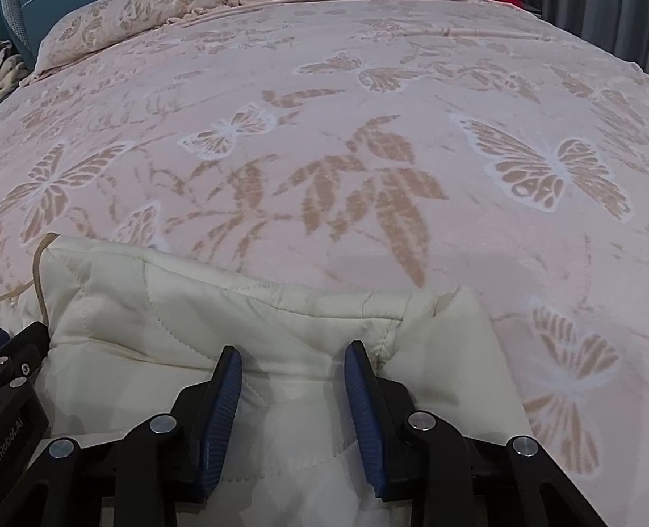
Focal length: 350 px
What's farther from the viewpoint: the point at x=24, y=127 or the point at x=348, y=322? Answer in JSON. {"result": "point at x=24, y=127"}
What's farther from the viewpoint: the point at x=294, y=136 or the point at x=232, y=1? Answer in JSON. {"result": "point at x=232, y=1"}
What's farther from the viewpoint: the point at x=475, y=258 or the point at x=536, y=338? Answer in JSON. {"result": "point at x=475, y=258"}
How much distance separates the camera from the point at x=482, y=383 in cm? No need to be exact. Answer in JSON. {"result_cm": 9}
